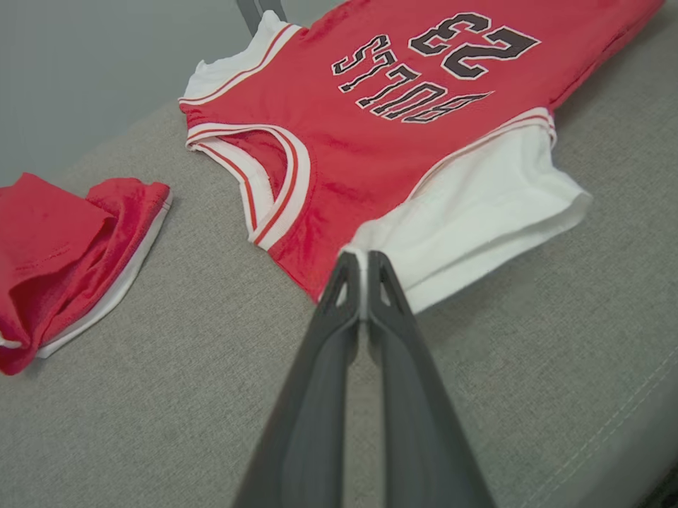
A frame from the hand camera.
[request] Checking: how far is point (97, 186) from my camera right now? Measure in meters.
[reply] 0.290 meters
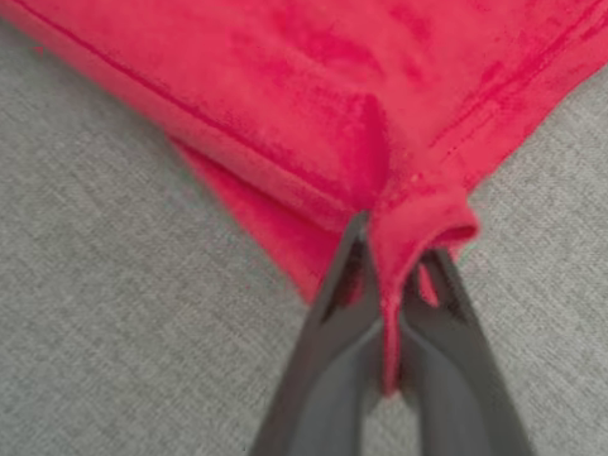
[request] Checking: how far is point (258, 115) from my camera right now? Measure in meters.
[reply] 0.146 meters
